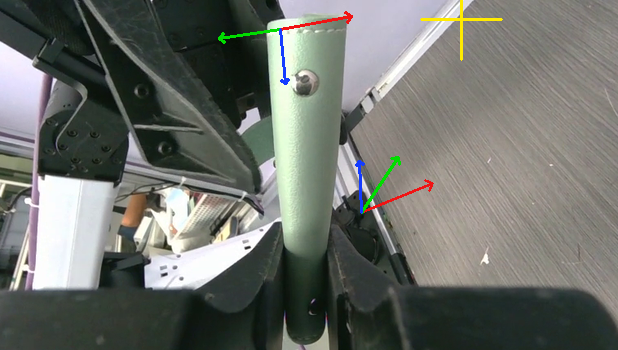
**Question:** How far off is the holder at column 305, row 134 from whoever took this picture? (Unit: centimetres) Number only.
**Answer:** 9.5

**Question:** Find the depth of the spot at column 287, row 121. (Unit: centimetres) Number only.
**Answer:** 9.5

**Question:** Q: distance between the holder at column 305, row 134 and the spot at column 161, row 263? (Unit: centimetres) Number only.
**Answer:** 40.4

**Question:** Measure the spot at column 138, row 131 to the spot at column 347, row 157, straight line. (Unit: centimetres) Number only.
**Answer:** 50.3

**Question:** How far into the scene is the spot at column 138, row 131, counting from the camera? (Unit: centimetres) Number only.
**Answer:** 16.9

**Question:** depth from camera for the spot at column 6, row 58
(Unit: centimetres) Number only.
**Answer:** 50.8

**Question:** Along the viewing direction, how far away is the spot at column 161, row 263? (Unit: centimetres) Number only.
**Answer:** 43.5

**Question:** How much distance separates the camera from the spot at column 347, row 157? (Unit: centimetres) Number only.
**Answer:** 64.8

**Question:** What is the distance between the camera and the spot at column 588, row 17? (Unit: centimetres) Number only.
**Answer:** 38.6

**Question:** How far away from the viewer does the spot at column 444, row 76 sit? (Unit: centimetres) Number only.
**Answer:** 52.0

